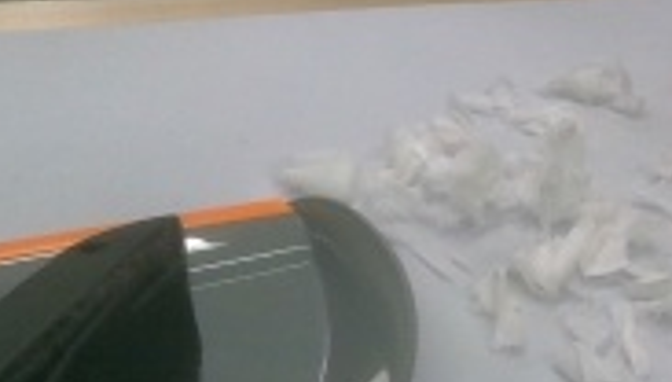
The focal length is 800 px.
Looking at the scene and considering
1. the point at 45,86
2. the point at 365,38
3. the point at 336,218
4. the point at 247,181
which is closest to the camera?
the point at 336,218

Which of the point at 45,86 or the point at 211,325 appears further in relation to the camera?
the point at 45,86

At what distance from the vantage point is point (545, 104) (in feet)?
1.31

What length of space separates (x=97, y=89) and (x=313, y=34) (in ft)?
0.43

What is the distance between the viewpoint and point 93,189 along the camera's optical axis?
0.967ft

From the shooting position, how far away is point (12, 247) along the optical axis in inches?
10.14

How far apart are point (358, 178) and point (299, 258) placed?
0.07 meters

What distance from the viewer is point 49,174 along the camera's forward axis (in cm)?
30.0

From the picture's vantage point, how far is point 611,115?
397mm

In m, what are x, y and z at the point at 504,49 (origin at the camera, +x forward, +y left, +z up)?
(0.465, -0.101, 0.084)

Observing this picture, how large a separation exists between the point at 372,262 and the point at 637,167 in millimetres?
175

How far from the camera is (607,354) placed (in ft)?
0.78

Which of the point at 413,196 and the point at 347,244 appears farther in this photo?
the point at 413,196

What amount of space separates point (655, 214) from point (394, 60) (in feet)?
0.56

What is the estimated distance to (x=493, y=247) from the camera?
28.4cm

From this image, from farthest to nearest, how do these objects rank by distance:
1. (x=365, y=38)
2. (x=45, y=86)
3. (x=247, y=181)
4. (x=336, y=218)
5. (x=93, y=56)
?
(x=365, y=38)
(x=93, y=56)
(x=45, y=86)
(x=247, y=181)
(x=336, y=218)

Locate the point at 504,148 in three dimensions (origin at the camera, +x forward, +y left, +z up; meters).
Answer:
(0.351, -0.076, 0.019)

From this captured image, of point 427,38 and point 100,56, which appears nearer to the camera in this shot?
point 100,56

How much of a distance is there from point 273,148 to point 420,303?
0.355ft

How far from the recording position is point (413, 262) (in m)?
0.27

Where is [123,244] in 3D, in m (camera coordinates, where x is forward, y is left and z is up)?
(0.088, 0.022, -0.006)

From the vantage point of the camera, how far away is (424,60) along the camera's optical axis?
1.425 ft

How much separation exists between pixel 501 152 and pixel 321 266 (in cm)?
12.4
